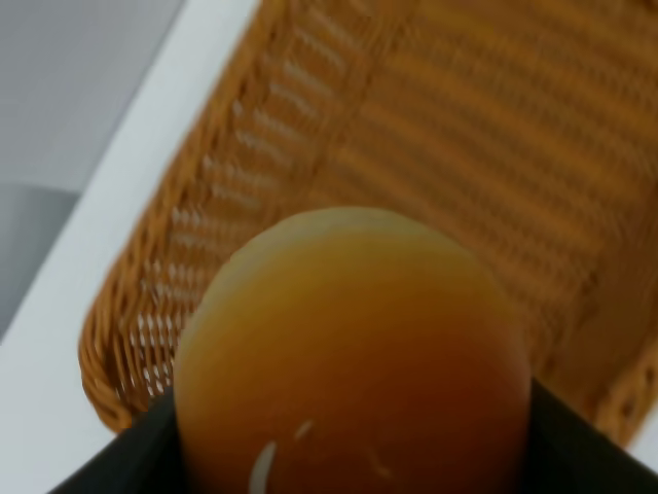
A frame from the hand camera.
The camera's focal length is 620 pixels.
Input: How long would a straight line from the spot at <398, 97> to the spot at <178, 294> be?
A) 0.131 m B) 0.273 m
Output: A
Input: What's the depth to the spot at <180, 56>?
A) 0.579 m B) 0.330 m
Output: B
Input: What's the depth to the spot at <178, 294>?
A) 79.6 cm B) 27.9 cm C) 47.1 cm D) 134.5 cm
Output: B
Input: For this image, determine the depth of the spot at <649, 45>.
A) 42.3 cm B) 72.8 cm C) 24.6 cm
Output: C
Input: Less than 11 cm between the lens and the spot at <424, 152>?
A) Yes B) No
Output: B
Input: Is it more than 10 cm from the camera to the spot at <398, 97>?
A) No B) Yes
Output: B
